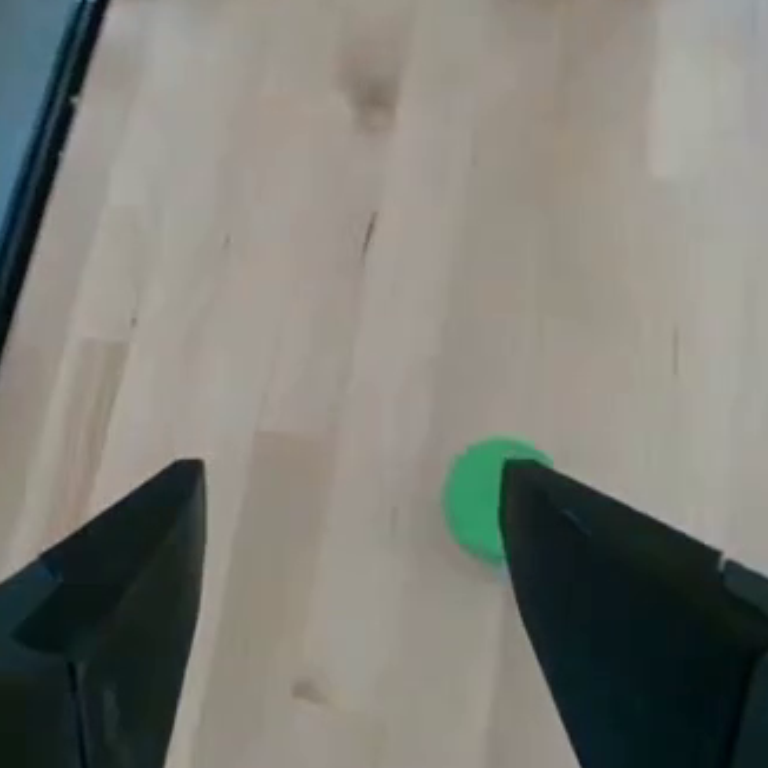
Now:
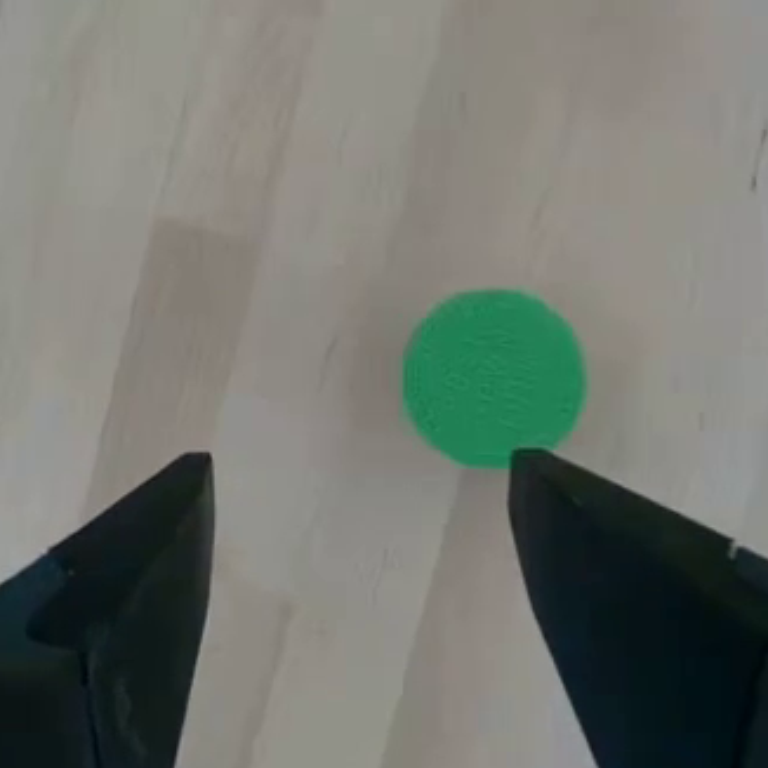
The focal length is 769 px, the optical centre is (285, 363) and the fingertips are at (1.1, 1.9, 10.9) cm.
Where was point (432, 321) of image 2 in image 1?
[460, 461]
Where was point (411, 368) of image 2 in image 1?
[450, 504]
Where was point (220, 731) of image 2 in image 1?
out of view
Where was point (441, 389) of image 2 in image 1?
[473, 513]
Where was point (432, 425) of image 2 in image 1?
[470, 542]
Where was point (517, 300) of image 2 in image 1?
[511, 443]
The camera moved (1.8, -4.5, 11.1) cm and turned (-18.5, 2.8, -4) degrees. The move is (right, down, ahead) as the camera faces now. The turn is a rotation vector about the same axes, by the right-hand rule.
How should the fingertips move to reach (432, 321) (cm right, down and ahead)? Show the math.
In image 1: (460, 461)
Lens distortion: small
With the camera's turn undone = (460, 461) rotated by (18.5, -2.8, 4) degrees = (423, 221)
Shift in y = 221 - 321 = -100 px
Pixels from centre = 221 - 363 = -142 px
Depth = (focal length * move down - pixels from centre * move ahead) / shift = (769 * (-4.5) - (-142) * 11.1) / (-100) = (-3460.5 - (-1576.2)) / (-100) = -1884.3 / (-100) = 18.8 cm
Right of the camera = (x - centre x) * depth / focal length = (432 - 285) * 18.8 / 769 = 3.6 cm
Down from the camera = (y - centre y) * depth / focal length = (321 - 363) * 18.8 / 769 = -1.0 cm
From the fingertips = (right, down, depth) - fingertips = (3.6, -1.0, 18.8) - (1.1, 1.9, 10.9) = (2.5, -2.9, 7.9) cm
Between the fingers? no
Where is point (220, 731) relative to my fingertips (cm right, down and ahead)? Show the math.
In image 1: out of view, so can't triangulate
Depth by eye: about 29.9 cm
Right of the camera = (x - centre x) * depth / focal length = (220 - 285) * 29.9 / 769 = -2.5 cm
Down from the camera = (y - centre y) * depth / focal length = (731 - 363) * 29.9 / 769 = 14.3 cm
From the fingertips = (right, down, depth) - fingertips = (-2.5, 14.3, 29.9) - (1.1, 1.9, 10.9) = (-3.6, 12.4, 19.0) cm
Between the fingers? no
